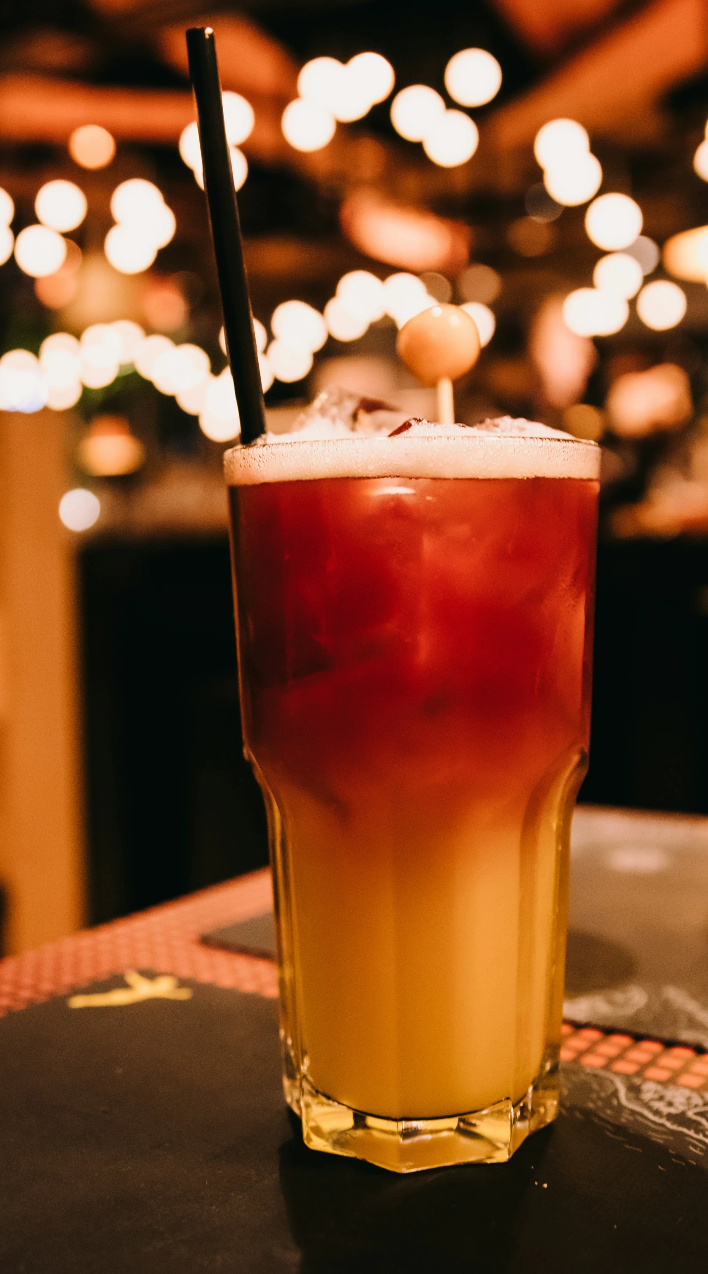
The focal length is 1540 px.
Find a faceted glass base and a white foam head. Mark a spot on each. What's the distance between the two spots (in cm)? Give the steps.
Faceted glass base: pixel (425, 1133), depth ~ 34.3 cm
White foam head: pixel (415, 455), depth ~ 33.8 cm
Offset across the image ~ 15.0 cm
Depth offset = 34.3 - 33.8 = 0.5 cm
Distance = sqrt(offset across the image**2 + depth offset**2) = sqrt(15.0**2 + 0.5**2) = 15.0 cm
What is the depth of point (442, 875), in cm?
35.1
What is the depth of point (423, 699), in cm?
34.3
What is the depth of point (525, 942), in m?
0.363
